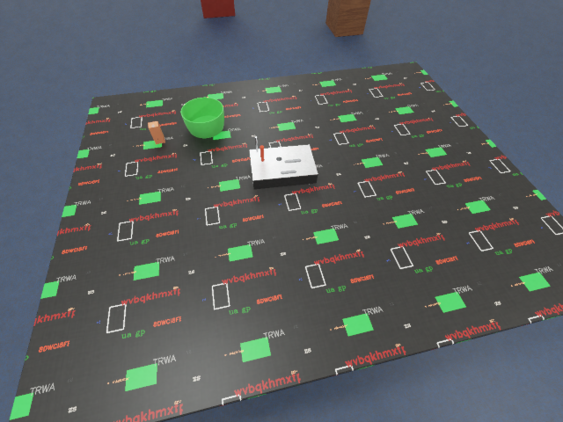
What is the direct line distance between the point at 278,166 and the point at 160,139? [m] 0.404
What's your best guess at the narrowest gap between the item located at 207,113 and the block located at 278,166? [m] 0.156
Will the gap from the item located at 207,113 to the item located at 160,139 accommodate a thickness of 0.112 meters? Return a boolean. false
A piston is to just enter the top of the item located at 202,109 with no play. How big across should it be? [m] 0.131
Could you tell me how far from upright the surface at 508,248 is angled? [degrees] 90
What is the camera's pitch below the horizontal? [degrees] 55
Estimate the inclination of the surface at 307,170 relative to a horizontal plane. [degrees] 1
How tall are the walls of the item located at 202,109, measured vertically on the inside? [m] 0.065
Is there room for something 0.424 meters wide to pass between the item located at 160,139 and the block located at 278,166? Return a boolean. false
